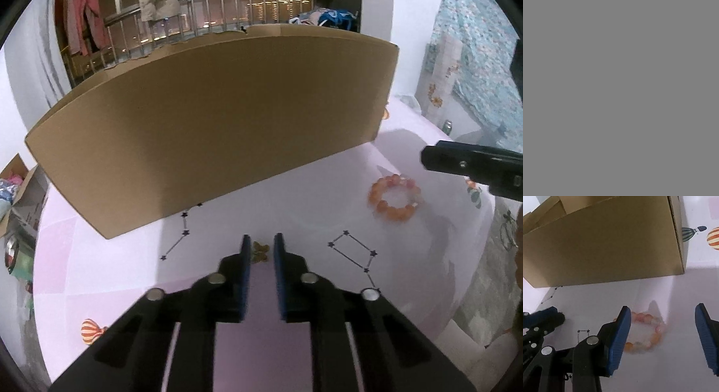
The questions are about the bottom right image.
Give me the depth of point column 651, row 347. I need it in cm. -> It's roughly 14.9 cm from the lens.
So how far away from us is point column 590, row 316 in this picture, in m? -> I'd estimate 0.205 m.
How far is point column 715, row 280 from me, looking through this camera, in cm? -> 15.6 cm.
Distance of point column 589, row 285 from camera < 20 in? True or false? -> true
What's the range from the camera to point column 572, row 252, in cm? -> Approximately 18.5 cm.
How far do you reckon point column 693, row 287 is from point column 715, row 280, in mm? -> That's roughly 26 mm.
